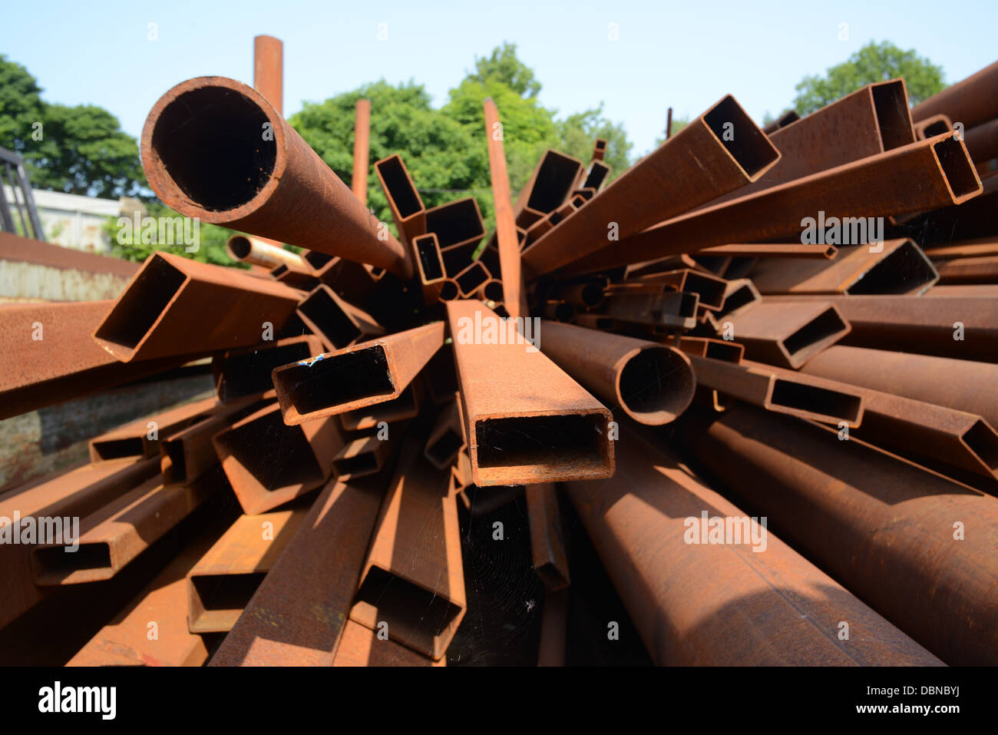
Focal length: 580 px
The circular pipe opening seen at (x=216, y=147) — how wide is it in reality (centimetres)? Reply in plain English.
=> Just about 14.8 centimeters.
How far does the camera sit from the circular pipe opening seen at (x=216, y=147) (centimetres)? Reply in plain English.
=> Its depth is about 77.3 centimeters.
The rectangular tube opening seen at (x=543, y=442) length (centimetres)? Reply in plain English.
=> It comes to about 15.2 centimeters.
